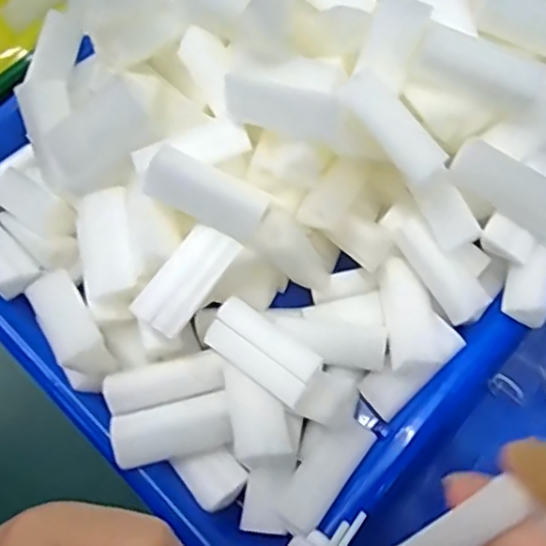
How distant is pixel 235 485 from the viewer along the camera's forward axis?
0.820 ft

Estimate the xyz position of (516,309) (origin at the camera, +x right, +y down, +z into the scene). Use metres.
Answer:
(0.094, 0.014, 0.232)

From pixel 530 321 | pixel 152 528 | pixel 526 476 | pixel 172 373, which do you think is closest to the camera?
pixel 526 476

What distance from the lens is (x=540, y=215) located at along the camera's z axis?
0.233 metres

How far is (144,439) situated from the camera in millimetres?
246

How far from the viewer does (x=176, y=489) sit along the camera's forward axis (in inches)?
9.93

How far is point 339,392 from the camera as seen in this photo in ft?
0.781

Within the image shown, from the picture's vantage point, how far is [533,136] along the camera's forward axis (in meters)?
0.229

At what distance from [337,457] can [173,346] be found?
80mm

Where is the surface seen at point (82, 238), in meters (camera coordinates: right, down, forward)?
(-0.080, -0.015, 0.273)

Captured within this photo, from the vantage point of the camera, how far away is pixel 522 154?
233 millimetres

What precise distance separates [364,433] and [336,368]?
0.030 meters

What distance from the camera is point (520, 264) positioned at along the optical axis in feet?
0.766

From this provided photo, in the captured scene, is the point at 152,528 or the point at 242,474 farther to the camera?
the point at 242,474

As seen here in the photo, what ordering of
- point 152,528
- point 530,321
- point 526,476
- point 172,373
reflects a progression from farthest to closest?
point 172,373, point 530,321, point 152,528, point 526,476

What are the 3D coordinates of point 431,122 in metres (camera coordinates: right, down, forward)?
(0.060, -0.058, 0.230)

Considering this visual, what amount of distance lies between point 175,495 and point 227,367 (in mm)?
52

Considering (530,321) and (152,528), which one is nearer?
(152,528)

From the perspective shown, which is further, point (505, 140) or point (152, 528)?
point (505, 140)

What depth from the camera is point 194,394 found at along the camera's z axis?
10.04 inches

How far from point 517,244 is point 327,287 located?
0.083 m

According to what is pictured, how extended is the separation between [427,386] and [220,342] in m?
0.084

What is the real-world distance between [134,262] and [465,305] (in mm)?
134
